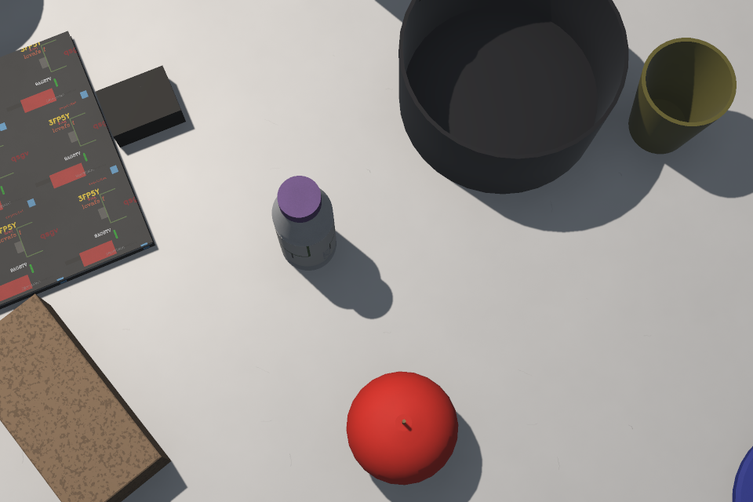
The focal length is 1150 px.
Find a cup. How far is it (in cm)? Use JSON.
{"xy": [680, 93], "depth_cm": 91.9}
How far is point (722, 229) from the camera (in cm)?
91.3
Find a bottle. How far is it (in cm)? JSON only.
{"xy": [304, 223], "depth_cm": 79.9}
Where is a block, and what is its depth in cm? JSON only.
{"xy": [140, 107], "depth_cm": 90.8}
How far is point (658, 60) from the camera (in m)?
0.868
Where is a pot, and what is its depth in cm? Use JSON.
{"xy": [508, 86], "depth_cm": 93.8}
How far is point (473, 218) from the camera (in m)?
0.914
